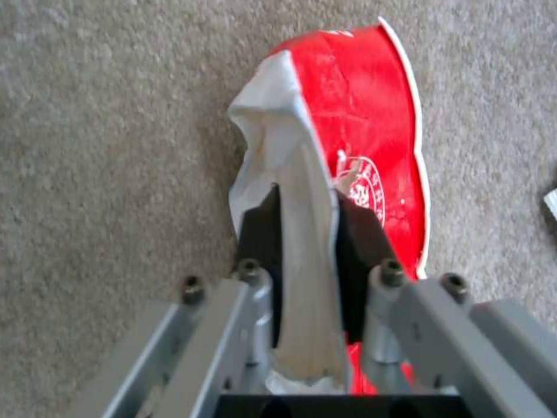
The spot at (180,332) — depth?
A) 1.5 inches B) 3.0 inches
B)
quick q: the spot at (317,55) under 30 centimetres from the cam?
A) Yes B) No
A)
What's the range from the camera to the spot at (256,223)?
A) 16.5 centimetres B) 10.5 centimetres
B)
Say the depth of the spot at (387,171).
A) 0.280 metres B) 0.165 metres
B)
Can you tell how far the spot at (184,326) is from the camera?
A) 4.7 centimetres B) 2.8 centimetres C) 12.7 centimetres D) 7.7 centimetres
D)
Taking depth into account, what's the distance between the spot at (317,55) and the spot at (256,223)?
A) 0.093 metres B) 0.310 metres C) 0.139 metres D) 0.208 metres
A)
